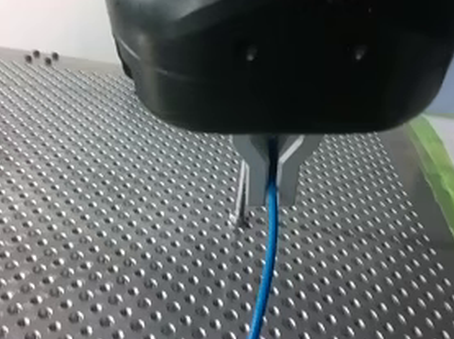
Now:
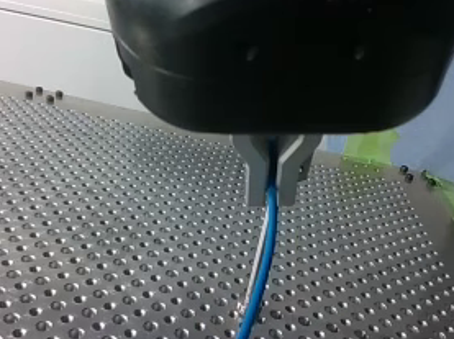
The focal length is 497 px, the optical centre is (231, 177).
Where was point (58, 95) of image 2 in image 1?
[54, 57]
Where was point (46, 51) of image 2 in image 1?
[32, 13]
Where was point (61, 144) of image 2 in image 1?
[67, 102]
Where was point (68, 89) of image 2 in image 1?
[56, 48]
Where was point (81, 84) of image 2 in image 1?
[68, 42]
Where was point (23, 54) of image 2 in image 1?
[10, 18]
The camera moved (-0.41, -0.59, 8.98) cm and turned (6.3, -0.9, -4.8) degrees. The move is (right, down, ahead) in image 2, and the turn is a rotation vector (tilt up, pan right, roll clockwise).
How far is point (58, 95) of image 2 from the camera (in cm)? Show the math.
Match in image 1: (54, 57)
Lens distortion: small
Without the rotation = (54, 57) rotated by (-6.3, 0.9, 4.8) degrees = (75, 100)
Parallax in x = 75 − 58 = 17 px
Pixels from centre = 75 − 231 = -156 px
Depth = (focal length × move right − pixels from centre × move ahead) / parallax = (497 × (-0.41) − (-156) × 8.98) / 17 = (-203.77 − (-1400.88)) / 17 = 1197.11 / 17 = 70.4 cm
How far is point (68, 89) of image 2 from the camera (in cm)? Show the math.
Match in image 1: (56, 48)
Lens distortion: small
Without the rotation = (56, 48) rotated by (-6.3, 0.9, 4.8) degrees = (78, 92)
Parallax in x = 78 − 68 = 10 px
Pixels from centre = 78 − 231 = -153 px
Depth = (focal length × move right − pixels from centre × move ahead) / parallax = (497 × (-0.41) − (-153) × 8.98) / 10 = (-203.77 − (-1373.94)) / 10 = 1170.17 / 10 = 117.0 cm
